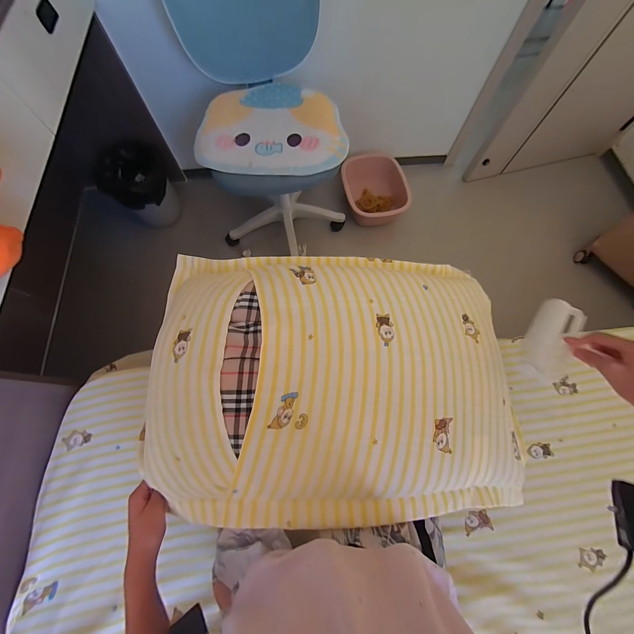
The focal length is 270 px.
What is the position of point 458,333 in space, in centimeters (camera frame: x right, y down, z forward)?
(24.4, 2.8, 46.5)

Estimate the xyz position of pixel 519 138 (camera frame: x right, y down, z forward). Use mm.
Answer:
(906, -798, 1203)

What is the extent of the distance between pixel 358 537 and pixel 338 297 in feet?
1.114

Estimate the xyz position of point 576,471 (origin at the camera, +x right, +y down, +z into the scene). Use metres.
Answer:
(0.494, 0.295, 0.513)

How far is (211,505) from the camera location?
0.380m

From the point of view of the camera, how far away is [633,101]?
1.286m

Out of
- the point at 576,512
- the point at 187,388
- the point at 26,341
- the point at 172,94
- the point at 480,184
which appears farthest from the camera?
the point at 480,184

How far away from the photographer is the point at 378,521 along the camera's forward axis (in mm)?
374

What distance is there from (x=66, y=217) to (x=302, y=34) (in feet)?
3.660

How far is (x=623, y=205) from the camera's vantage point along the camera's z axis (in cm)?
145.0

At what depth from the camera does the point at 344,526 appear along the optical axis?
1.194 feet

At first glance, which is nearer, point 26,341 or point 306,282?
point 306,282

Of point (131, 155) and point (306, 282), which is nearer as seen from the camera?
point (306, 282)

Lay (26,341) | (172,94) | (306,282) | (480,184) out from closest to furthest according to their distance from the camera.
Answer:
1. (306,282)
2. (26,341)
3. (172,94)
4. (480,184)

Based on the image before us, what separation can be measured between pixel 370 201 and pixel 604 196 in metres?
1.428

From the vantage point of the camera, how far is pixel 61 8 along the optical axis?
626mm

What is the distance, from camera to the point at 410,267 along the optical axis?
551 millimetres

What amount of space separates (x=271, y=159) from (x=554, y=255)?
132.8 cm

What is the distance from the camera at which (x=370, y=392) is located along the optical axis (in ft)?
1.287

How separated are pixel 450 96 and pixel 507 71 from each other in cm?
21.8

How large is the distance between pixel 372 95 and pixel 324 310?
4.348 ft

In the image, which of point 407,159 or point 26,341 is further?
point 407,159

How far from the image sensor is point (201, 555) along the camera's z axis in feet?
1.598
